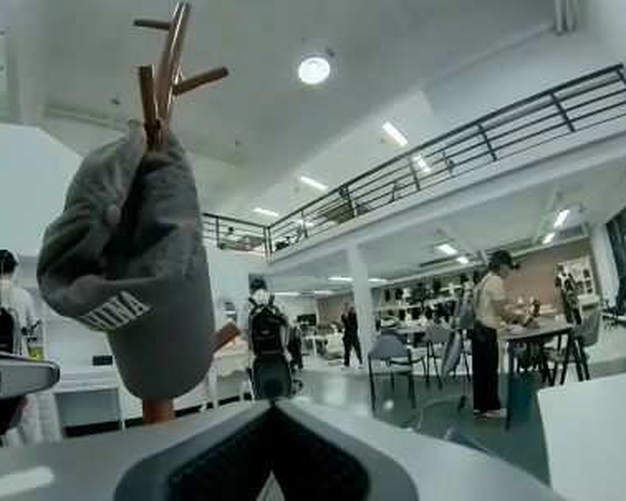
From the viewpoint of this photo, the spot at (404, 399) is 101.0 in away.
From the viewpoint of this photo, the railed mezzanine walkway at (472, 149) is 140.0 in away.
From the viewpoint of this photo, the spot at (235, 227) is 229.0 in away.
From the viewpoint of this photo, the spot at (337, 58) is 147.2 in away.
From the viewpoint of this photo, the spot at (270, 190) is 253.2 in away.
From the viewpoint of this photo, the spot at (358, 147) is 209.1 in away.
